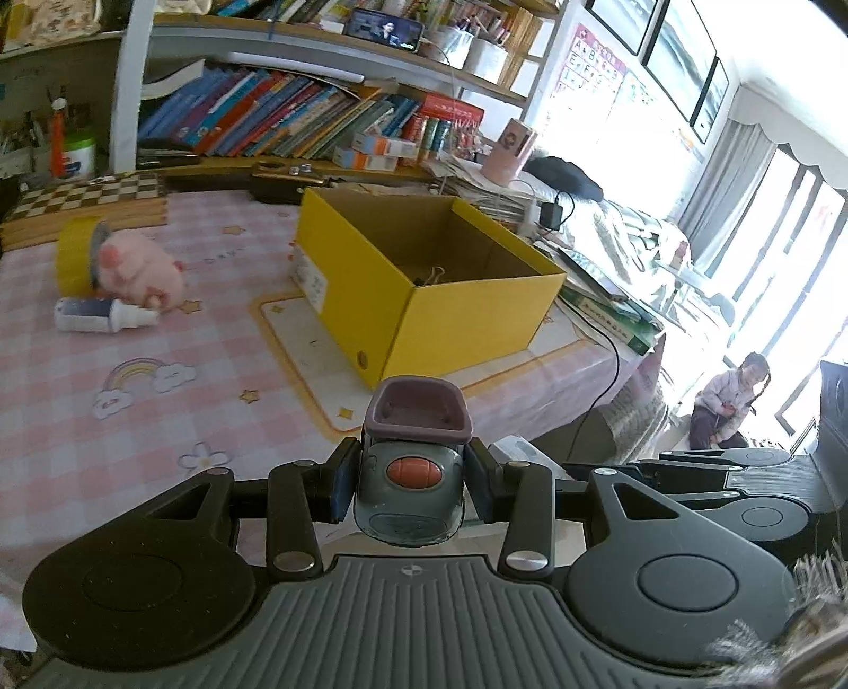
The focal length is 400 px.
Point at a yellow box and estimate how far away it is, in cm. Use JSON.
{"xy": [366, 249], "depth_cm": 33.2}
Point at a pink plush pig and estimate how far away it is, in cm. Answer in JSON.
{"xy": [133, 268], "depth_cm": 30.9}
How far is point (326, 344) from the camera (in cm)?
39.7
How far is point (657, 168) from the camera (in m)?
2.06
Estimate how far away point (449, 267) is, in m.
0.58
